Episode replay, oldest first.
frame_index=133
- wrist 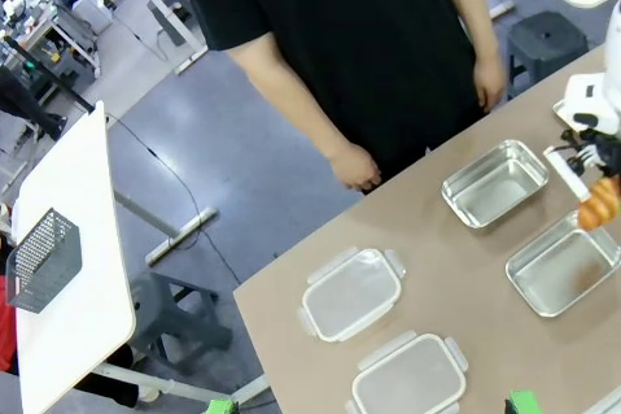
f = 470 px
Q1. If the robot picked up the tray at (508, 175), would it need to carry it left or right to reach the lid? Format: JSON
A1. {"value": "left"}

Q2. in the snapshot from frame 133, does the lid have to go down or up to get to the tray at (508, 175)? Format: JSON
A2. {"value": "up"}

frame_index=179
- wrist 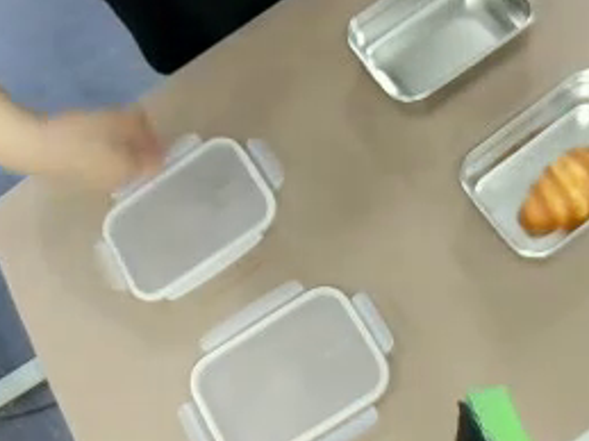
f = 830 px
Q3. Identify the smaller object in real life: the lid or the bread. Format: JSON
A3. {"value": "bread"}

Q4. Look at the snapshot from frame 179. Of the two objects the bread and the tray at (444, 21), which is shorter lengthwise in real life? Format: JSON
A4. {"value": "bread"}

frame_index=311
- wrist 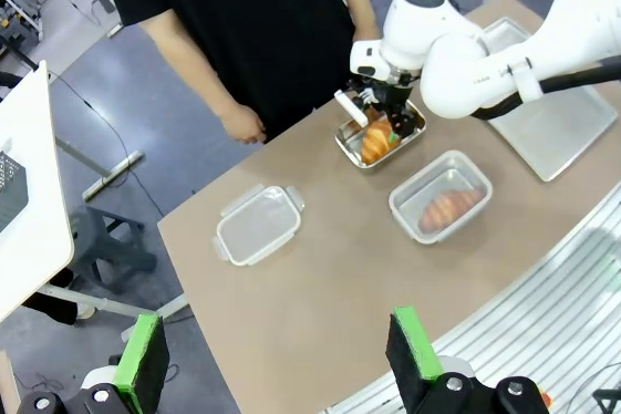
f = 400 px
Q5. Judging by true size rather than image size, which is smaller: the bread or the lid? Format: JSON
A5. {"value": "bread"}

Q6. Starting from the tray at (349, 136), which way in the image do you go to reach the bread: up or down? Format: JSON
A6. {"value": "down"}

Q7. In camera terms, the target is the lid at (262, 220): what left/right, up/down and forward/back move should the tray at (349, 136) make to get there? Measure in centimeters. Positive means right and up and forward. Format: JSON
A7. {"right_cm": -19.6, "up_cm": -19.1, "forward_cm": 1.5}

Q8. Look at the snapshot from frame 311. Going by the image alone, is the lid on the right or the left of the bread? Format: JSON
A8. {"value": "left"}

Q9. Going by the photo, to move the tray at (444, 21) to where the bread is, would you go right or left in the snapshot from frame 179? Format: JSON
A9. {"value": "right"}

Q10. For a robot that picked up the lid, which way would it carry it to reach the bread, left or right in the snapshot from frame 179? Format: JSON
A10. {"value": "right"}

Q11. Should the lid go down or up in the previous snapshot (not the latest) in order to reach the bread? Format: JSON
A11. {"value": "up"}

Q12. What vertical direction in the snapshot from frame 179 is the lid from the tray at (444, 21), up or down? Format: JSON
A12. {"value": "down"}

